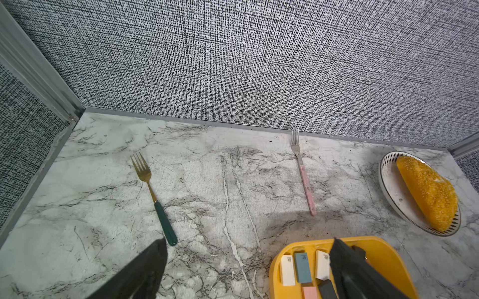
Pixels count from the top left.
Which side of the green-handled fork located at (140, 165), left or right from the camera's view, can a gripper come in from sideways with no risk of bumping the white eraser located at (321, 256)? left
In a camera frame with z pointing forward, is the z-offset from the blue eraser located at (301, 263) to the pink-handled fork located at (295, 135) positive or negative? positive
Suppose the white eraser located at (321, 256) and the pink-handled fork located at (295, 135) were shifted, keeping their distances from the camera, so it looked straight through both. Which would be in front, the white eraser located at (321, 256) or the pink-handled fork located at (295, 135)? the white eraser
With zero at the image's left edge, would a horizontal ruler reading at the green-handled fork located at (140, 165) exceed one at the blue eraser located at (301, 263)? no
After mirroring the image left-to-right, which would appear higher, the white eraser located at (321, 256) or the green-handled fork located at (140, 165)? the green-handled fork
If a spotlight crossed the photo starting at the left edge, would it light the shallow yellow plastic tub located at (383, 258) after or before lighting the centre? after
